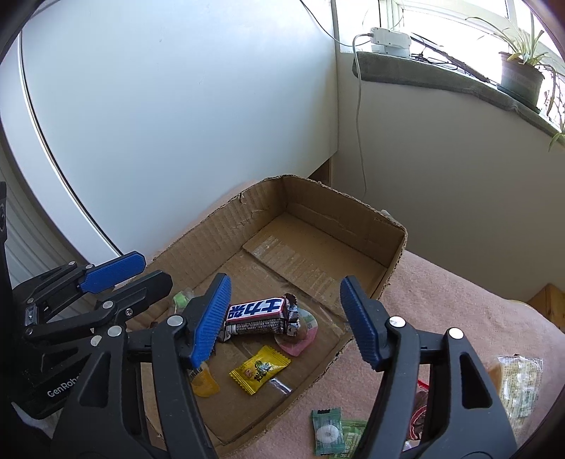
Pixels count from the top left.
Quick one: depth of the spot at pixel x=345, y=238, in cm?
23.4 centimetres
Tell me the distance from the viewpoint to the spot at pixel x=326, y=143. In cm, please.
56.3 centimetres
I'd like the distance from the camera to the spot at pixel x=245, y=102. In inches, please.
12.0 inches
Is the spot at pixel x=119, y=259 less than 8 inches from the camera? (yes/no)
yes
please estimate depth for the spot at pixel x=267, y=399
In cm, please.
13.5 centimetres
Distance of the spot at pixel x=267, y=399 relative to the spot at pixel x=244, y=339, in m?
0.061 metres
